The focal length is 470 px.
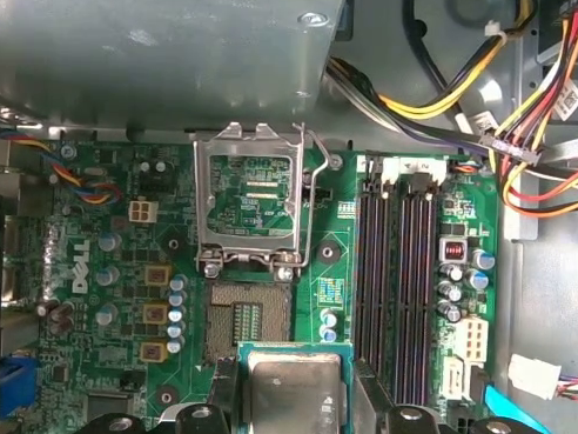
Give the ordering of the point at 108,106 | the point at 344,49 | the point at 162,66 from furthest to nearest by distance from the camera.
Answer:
1. the point at 344,49
2. the point at 108,106
3. the point at 162,66

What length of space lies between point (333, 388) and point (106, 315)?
11.9cm

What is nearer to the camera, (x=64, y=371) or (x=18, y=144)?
(x=18, y=144)

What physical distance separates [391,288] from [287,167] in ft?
0.250

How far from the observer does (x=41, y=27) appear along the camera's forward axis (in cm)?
10.5

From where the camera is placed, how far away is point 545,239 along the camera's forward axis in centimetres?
24.2

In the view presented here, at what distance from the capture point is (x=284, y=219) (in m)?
0.226

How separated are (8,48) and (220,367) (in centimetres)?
11.0

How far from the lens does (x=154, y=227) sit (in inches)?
8.84

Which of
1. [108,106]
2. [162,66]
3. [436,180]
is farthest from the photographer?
[436,180]

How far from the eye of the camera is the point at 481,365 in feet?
0.721

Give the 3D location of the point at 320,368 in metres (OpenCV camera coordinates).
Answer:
(0.010, 0.049, 0.153)

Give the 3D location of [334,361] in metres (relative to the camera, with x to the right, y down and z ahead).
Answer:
(0.015, 0.047, 0.154)

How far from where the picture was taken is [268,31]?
105 mm

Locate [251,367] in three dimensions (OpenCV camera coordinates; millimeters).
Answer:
(-12, 49, 152)

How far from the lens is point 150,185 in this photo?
0.730 feet

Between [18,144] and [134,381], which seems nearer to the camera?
[18,144]

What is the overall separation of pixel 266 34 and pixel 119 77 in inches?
2.44

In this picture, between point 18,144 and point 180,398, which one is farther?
point 180,398

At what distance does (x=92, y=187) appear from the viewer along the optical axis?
0.721 ft

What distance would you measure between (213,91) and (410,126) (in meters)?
0.100

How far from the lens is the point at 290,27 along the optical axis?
0.338ft

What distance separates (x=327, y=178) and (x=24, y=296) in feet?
0.530
